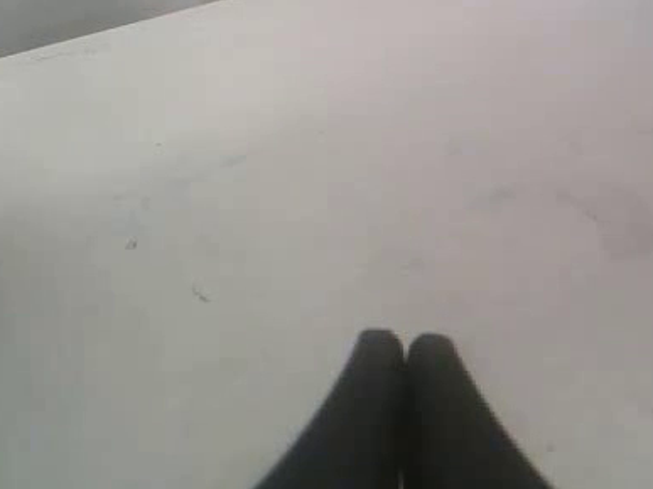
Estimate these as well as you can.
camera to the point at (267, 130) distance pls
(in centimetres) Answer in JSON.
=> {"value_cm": 51.0}
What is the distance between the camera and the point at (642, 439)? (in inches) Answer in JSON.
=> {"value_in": 11.3}
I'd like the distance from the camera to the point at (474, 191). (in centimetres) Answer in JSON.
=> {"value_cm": 41.3}
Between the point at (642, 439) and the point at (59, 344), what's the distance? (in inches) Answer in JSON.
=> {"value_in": 10.5}
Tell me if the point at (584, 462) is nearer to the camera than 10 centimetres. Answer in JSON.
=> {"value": false}
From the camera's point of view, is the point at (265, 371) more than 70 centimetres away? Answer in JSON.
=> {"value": false}
